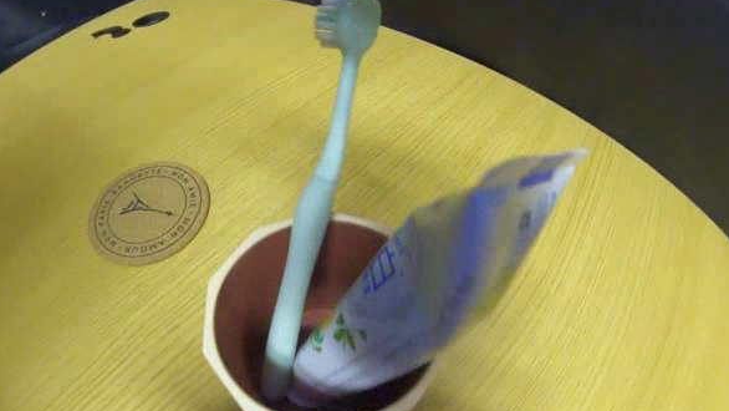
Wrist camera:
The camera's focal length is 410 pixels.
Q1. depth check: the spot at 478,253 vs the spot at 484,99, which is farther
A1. the spot at 484,99

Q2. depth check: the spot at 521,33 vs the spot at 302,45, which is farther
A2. the spot at 302,45

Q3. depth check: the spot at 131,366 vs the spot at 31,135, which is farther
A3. the spot at 31,135

